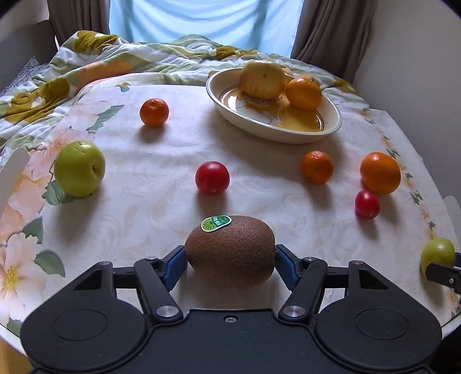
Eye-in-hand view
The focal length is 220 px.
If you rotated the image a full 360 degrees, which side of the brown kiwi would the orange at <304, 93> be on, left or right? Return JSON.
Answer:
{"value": "right"}
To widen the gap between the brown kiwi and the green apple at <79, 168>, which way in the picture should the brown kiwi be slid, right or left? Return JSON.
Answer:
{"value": "right"}
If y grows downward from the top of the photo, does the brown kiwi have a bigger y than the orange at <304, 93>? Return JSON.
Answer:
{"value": "yes"}
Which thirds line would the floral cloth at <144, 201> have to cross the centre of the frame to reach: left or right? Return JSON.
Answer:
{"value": "right"}
